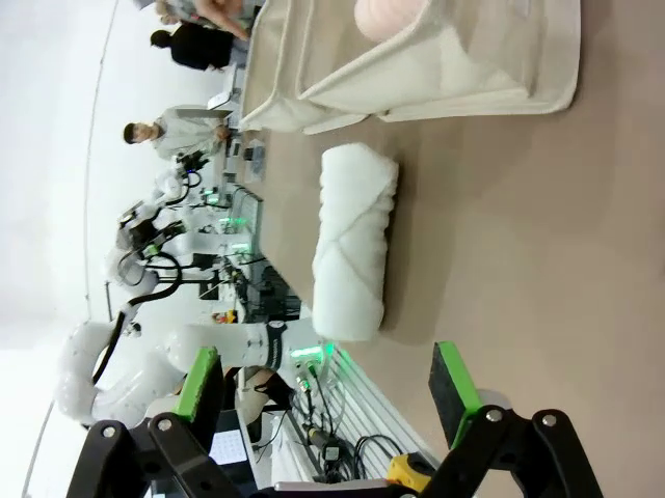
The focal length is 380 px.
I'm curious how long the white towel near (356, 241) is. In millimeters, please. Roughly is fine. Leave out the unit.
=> 215
